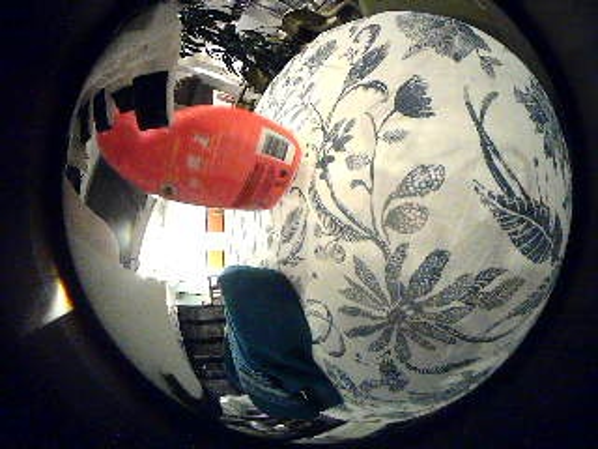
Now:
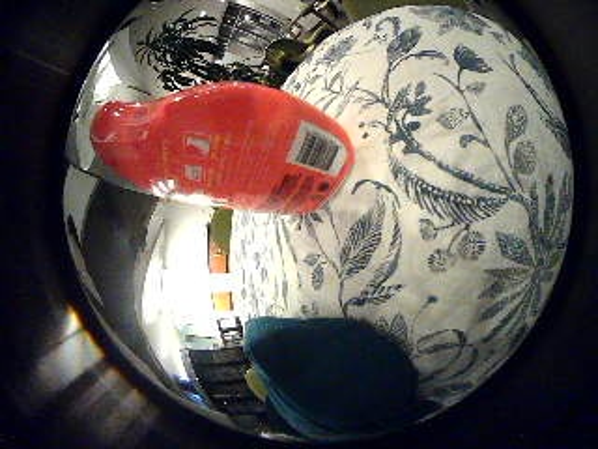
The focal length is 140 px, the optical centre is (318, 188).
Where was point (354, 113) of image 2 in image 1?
[307, 132]
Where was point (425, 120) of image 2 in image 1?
[338, 157]
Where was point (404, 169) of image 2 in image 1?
[315, 188]
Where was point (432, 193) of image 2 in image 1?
[323, 210]
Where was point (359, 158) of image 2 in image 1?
[300, 170]
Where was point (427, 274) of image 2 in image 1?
[313, 257]
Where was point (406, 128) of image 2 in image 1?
[326, 159]
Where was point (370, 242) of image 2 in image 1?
[294, 226]
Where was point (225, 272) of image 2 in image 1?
[220, 231]
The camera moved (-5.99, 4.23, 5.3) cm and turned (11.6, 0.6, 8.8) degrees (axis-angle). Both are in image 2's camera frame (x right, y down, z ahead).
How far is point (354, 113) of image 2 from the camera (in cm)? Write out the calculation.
Same point in image 1: (307, 132)
Lens distortion: too large to triangulate
Depth ~ 12.7 cm
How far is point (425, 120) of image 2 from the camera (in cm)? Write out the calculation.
Same point in image 1: (338, 157)
Lens distortion: too large to triangulate
Depth ~ 7.7 cm
